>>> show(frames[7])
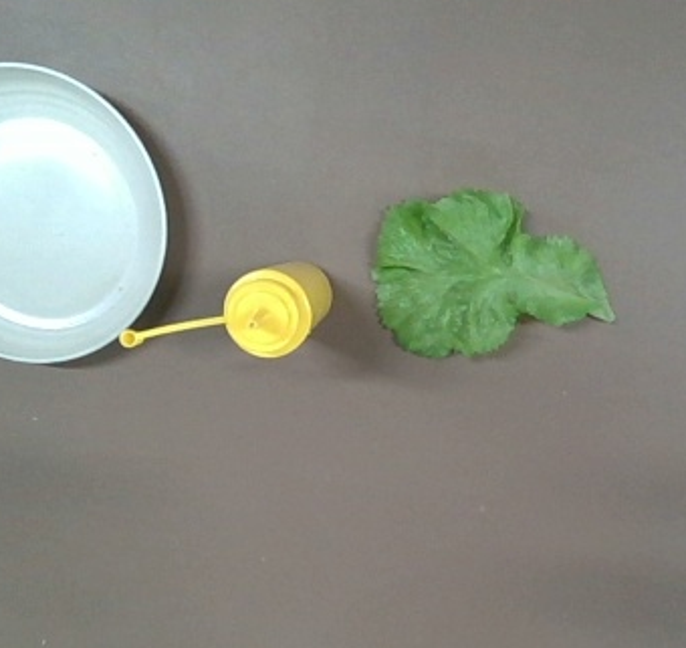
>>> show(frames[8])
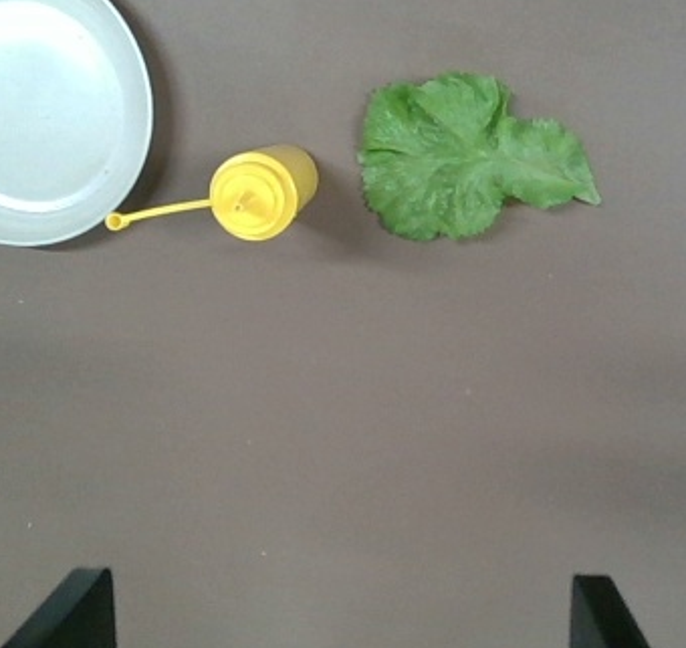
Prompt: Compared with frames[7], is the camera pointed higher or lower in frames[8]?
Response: Lower.

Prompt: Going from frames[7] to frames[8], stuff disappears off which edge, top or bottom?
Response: Top.

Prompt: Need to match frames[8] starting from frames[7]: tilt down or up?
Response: Down.

